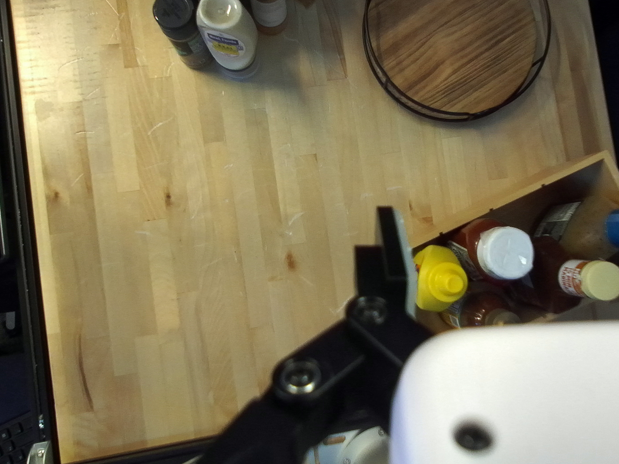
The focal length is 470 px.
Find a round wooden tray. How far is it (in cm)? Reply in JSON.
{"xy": [456, 56], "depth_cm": 60.3}
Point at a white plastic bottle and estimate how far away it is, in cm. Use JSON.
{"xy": [225, 22], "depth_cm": 47.8}
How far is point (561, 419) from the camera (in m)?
0.071
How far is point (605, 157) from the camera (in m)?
0.505
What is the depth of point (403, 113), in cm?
61.9
